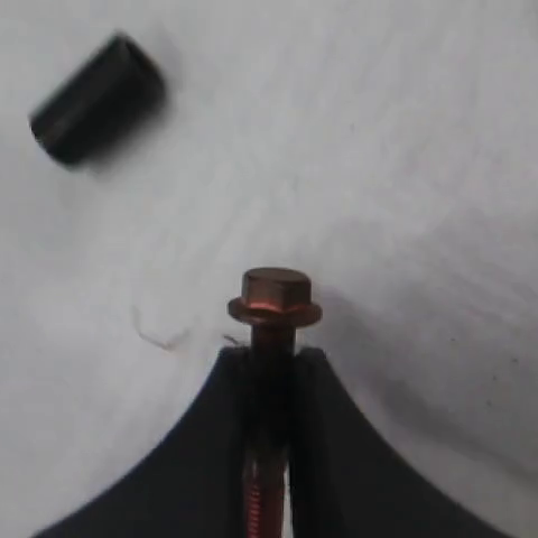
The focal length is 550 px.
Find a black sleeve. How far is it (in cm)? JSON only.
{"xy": [94, 102], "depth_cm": 13.2}
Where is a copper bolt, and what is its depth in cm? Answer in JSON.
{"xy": [274, 300], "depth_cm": 10.4}
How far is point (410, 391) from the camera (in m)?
0.133
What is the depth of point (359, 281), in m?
0.135
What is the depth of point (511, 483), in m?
0.128
